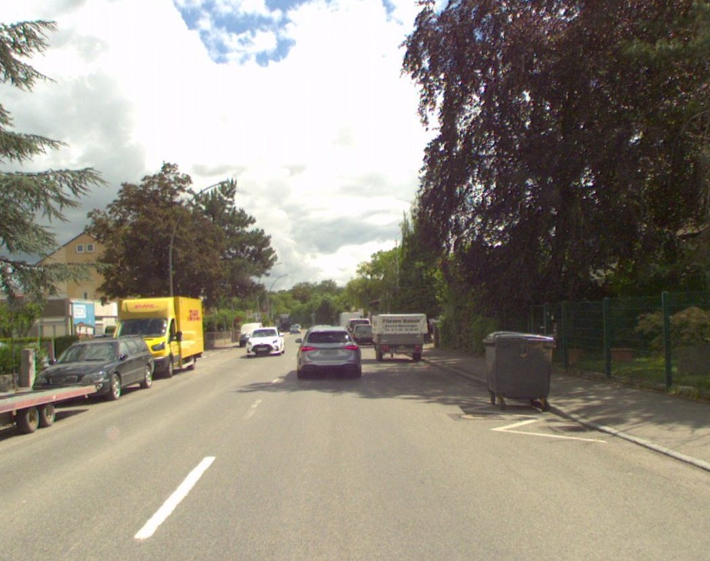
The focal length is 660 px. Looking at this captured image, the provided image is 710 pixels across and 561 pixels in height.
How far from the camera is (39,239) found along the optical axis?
17.7m

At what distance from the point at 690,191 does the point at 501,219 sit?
195 inches

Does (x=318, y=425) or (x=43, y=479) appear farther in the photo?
(x=318, y=425)

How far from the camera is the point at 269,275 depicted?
5052cm

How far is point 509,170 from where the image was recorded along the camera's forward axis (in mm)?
18527

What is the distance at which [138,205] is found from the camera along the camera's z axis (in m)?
42.8

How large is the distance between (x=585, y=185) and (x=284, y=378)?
10056mm

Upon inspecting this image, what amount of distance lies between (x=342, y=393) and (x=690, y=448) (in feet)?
25.4

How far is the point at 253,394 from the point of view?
14.2 m

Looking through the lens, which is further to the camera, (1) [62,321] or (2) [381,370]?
(1) [62,321]

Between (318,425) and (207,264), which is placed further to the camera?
(207,264)

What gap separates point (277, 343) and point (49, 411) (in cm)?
2221

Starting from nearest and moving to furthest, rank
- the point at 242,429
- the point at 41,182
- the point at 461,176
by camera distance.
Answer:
the point at 242,429, the point at 41,182, the point at 461,176

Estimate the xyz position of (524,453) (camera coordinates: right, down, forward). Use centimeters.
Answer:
(191, 195, 753)

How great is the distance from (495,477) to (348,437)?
8.61 ft

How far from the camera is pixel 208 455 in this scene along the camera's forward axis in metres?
7.43

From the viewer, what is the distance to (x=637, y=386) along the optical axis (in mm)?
12738

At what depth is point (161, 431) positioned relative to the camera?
935cm

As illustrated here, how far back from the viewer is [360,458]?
23.9ft

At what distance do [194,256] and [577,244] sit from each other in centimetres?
2811

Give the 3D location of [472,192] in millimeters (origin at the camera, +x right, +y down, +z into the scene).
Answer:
(3631, -2694, 21306)

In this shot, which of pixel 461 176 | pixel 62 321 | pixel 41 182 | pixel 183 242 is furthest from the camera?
pixel 62 321

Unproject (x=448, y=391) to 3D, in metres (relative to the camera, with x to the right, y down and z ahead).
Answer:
(2.02, 2.43, 14.64)
